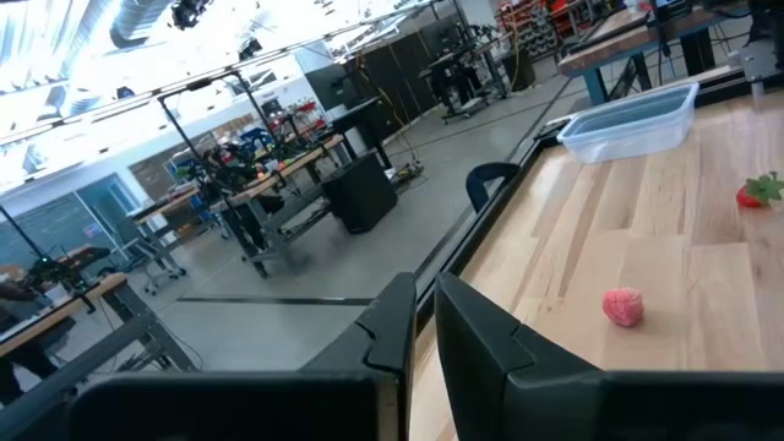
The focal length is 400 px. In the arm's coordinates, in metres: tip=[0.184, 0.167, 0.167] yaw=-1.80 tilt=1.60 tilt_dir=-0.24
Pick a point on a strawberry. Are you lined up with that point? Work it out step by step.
Strawberry: pixel (761, 190)
Where the gripper would land if lowered straight down: below the picture
Gap right in the picture ≈ 0.267 m
Gap up in the picture ≈ 0.246 m
Picture right, in the arm's axes = (cos(yaw), sin(yaw)) = (cos(-1.80), sin(-1.80)) = (-0.227, -0.974)
Picture up, in the arm's axes = (-sin(yaw), cos(yaw)) = (0.974, -0.227)
Move = gap right × picture right + gap up × picture up = 0.267 × (-0.227, -0.974) + 0.246 × (0.974, -0.227) = (0.179, -0.316) m
Target = tip + move = (0.184, 0.167) + (0.179, -0.316) = (0.363, -0.149) m
Distance to move = √(0.179² + (-0.316)²) = 0.363 m
Lined up (within 0.02 m)? 0.363 ≥ 0.02, so no
